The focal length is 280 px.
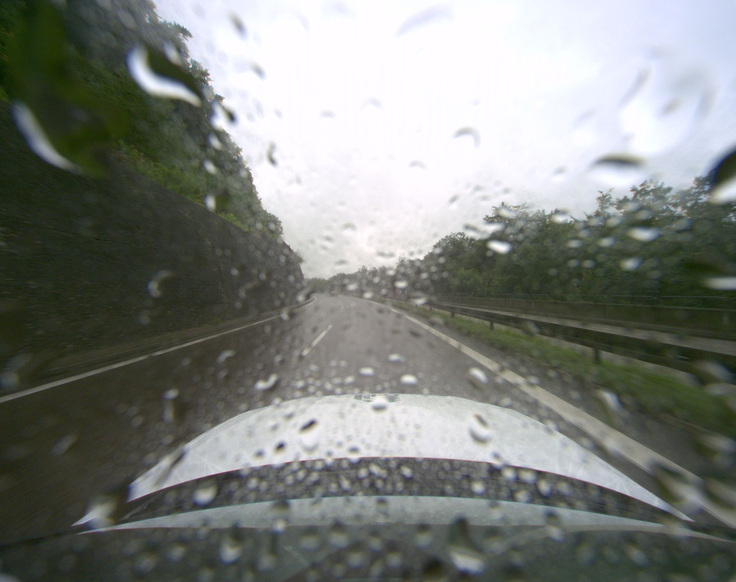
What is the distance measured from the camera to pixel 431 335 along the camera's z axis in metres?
9.36

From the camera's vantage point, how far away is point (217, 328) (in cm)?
1161

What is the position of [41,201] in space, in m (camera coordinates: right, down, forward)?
(-8.23, -2.15, 6.82)

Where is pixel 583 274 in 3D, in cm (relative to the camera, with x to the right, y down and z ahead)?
(1657, -118, 2164)

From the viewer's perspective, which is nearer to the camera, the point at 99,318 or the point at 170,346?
the point at 99,318

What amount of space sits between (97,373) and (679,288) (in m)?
28.2

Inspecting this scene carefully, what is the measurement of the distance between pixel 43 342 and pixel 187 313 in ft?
17.0

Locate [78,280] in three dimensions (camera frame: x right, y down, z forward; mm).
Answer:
(-7583, -221, 7094)

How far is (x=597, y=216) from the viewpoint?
3173cm

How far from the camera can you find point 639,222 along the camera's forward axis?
2371 cm

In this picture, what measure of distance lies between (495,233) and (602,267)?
73.2 ft

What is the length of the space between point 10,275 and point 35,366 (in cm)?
201

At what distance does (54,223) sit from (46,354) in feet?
10.9

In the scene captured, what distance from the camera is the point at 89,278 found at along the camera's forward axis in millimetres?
7461

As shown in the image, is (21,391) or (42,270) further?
(42,270)

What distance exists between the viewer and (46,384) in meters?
4.87

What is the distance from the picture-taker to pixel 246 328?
12.1 meters

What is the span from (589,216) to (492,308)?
20297mm

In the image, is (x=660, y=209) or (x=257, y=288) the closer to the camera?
(x=257, y=288)

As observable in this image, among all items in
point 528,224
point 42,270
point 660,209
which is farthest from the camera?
point 528,224

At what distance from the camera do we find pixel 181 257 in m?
11.9

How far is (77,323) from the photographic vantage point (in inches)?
267

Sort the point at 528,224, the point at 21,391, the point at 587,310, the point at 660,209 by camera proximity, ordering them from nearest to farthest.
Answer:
the point at 21,391, the point at 587,310, the point at 660,209, the point at 528,224
